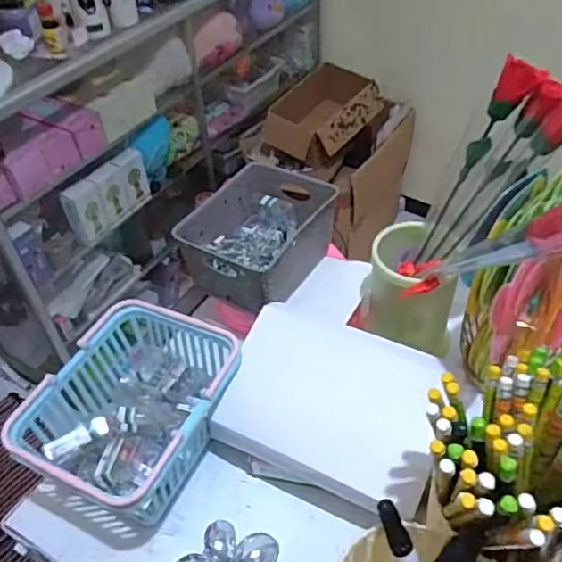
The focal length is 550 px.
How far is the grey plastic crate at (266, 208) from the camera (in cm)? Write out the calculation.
Opposite edges: (207, 293), (334, 185)
True span ≈ 16.9 cm
Apparent span = √((334 - 207)² + (293 - 185)²) = 167 px
Distance from the camera = focal length × true span / apparent span = 550 × 16.9 / 167 = 55.7 cm
